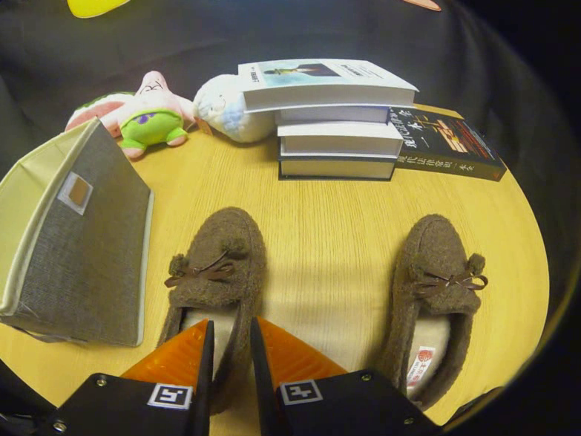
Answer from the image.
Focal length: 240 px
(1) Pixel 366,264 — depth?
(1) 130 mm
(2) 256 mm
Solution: (2)
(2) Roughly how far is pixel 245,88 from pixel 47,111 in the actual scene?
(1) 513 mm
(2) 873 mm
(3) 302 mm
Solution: (2)
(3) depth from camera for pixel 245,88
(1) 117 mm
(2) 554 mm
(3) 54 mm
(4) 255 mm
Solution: (4)
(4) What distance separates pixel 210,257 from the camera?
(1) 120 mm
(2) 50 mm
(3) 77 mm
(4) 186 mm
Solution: (4)
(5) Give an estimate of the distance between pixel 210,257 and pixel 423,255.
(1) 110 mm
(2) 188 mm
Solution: (2)
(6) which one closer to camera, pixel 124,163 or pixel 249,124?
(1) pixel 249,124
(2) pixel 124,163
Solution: (2)
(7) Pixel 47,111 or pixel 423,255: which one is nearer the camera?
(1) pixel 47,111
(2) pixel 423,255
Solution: (2)
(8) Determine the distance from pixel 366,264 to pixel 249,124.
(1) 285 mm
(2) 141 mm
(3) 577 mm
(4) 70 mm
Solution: (1)
